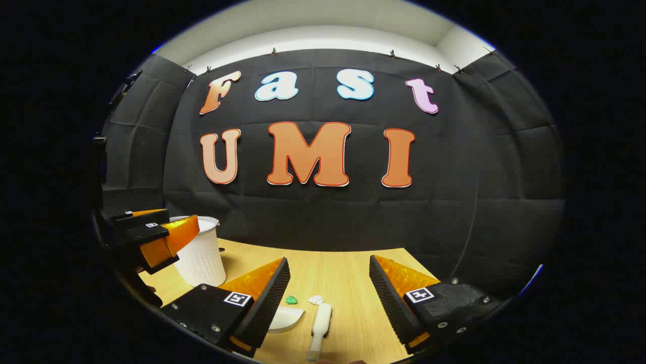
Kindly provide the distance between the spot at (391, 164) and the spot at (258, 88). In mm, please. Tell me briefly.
Around 723 mm, point to point.
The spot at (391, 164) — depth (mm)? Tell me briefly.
About 628 mm.
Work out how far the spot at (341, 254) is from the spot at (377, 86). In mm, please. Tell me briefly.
Close to 891 mm.
